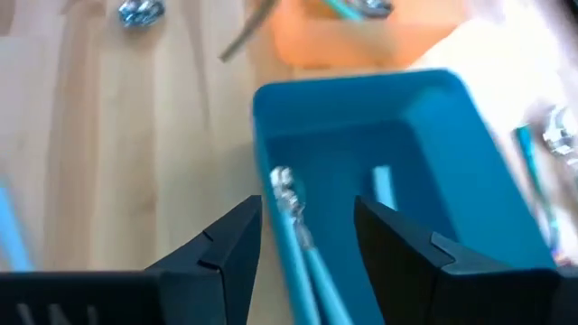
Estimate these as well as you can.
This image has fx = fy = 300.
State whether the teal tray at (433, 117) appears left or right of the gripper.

right

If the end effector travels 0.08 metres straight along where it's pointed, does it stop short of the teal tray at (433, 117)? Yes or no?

yes

